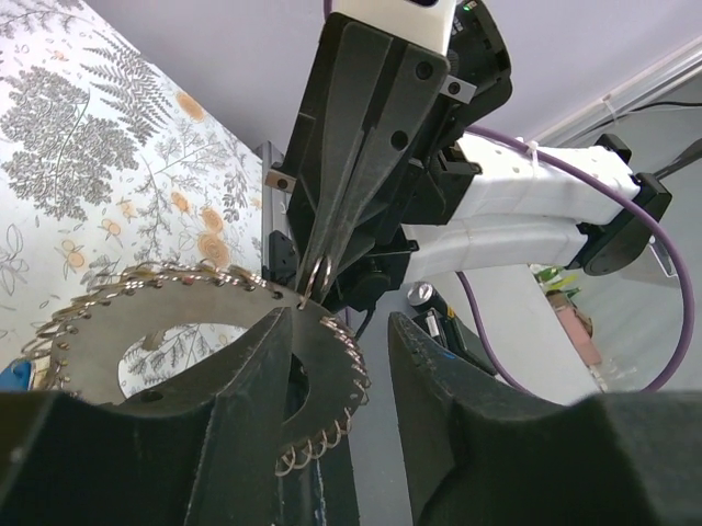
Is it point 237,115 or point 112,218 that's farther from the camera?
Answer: point 237,115
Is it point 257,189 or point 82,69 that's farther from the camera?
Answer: point 257,189
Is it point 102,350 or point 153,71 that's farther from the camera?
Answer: point 153,71
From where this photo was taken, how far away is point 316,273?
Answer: 0.174m
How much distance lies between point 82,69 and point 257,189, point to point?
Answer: 0.226m
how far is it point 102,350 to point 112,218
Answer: 0.208m
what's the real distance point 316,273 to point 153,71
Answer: 0.442m
